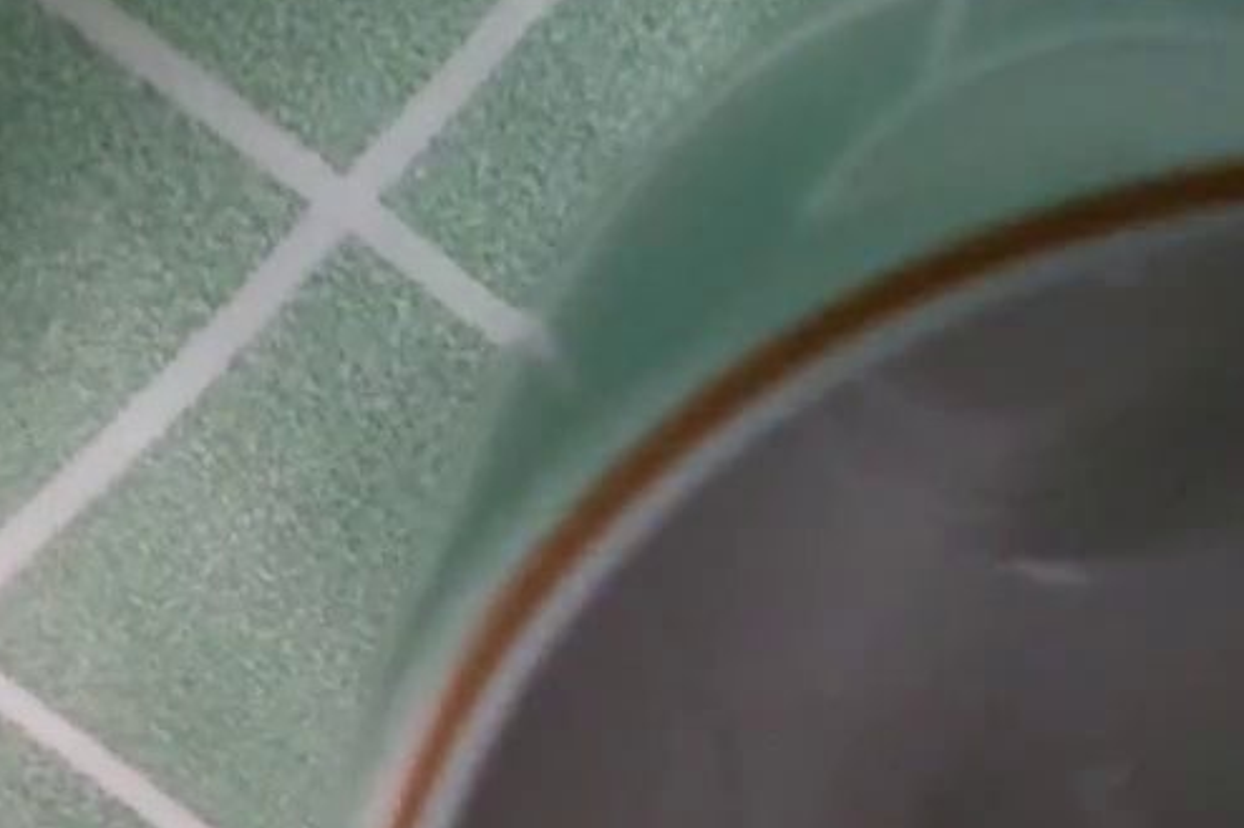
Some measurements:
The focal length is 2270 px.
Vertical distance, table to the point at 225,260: 0.0 inches
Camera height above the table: 5.3 inches
